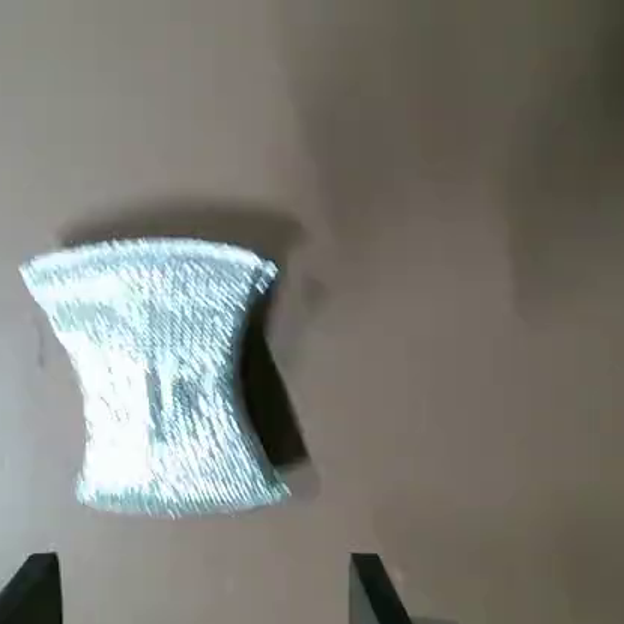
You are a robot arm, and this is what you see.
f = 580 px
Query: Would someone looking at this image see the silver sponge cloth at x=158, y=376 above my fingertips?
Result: Yep
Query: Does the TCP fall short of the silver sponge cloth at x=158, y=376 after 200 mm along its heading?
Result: Nope
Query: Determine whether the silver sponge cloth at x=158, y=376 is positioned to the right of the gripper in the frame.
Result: Nope
